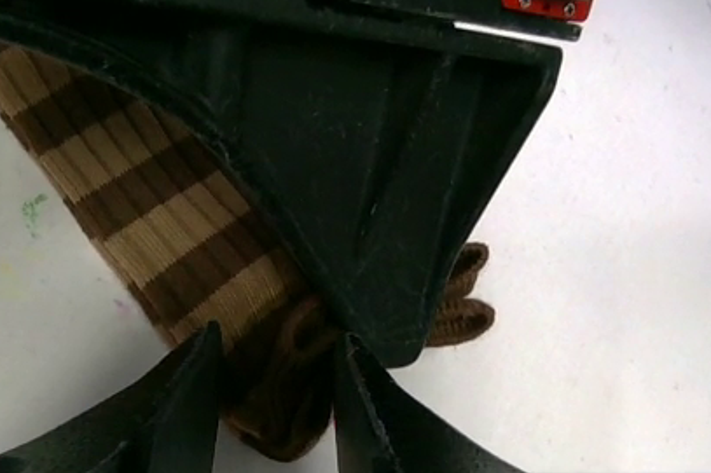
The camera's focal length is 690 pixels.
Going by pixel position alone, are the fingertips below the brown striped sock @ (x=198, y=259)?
yes
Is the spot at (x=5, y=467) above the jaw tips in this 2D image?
no
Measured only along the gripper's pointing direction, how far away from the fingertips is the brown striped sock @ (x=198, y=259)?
2.2 centimeters
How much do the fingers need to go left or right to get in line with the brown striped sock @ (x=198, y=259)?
1.9 centimeters to the left
